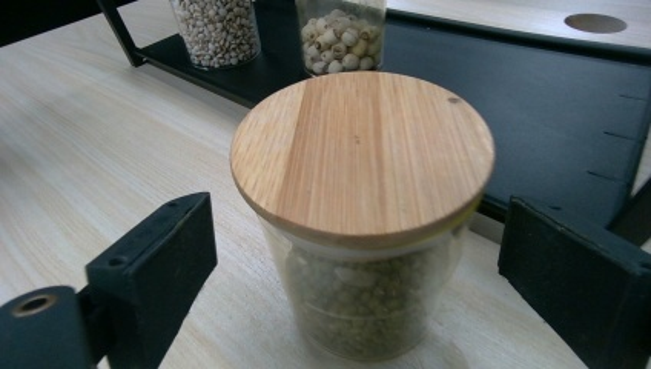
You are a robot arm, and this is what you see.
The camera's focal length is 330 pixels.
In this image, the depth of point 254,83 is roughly 29.1 cm.
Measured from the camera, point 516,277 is 8.9 cm away.
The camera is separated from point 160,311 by 6.8 cm.
